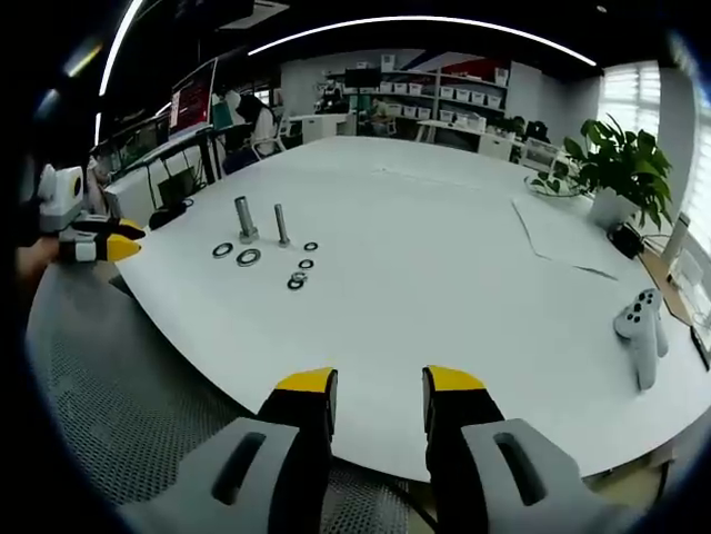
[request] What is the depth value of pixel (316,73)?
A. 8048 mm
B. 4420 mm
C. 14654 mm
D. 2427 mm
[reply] B. 4420 mm
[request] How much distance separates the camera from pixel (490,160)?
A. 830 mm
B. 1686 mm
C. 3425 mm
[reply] A. 830 mm
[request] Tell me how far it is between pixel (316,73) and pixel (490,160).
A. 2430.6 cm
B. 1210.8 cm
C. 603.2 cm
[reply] C. 603.2 cm
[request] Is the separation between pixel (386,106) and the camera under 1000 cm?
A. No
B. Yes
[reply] B. Yes
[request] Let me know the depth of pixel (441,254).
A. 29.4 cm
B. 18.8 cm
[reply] A. 29.4 cm
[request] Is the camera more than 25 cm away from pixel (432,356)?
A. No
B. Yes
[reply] A. No
